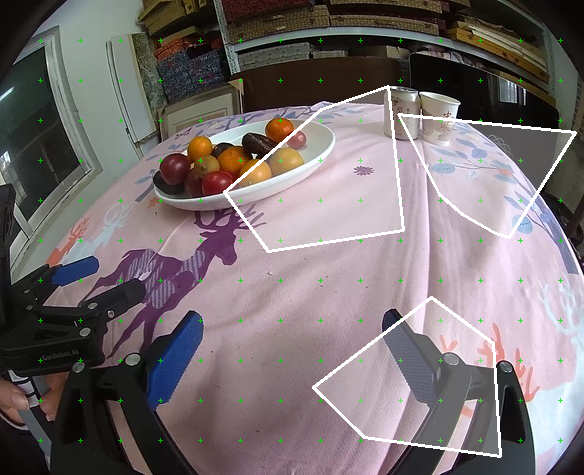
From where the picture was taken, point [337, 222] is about 20 cm away.
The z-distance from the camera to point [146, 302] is 17 cm.
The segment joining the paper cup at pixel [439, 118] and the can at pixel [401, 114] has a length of 6 cm.
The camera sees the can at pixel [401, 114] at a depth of 28 cm.
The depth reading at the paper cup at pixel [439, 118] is 25 cm.
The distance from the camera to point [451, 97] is 63 cm.
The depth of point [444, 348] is 11 cm.
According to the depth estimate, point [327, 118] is 41 cm from the camera.
